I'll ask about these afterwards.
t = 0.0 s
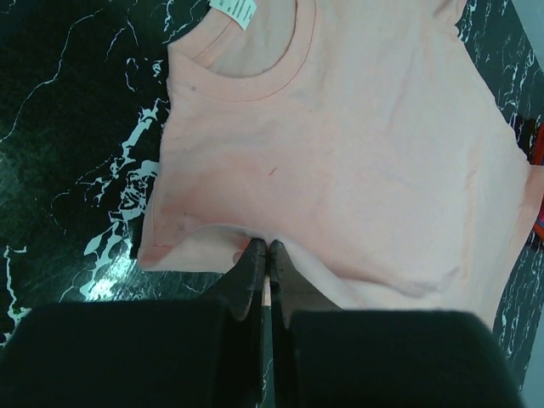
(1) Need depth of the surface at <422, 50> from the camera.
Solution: 41.9 cm
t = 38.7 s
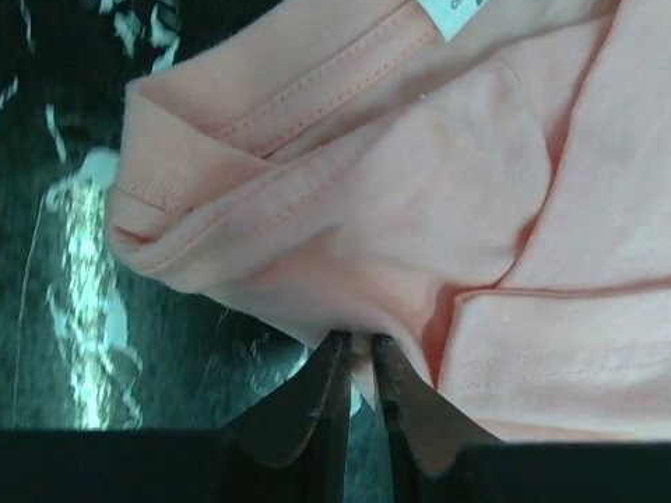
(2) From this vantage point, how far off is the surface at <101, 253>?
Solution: 13.7 cm
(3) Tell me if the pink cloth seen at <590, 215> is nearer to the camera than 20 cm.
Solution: Yes
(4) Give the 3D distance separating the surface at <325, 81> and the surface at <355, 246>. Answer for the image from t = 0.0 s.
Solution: 17.9 cm
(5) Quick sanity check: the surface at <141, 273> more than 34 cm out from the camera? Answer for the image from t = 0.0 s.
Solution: No
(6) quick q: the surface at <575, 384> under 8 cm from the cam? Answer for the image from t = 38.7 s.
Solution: No
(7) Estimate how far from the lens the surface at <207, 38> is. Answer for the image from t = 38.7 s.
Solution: 12.8 cm
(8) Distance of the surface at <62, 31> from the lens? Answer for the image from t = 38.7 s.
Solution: 12.3 cm
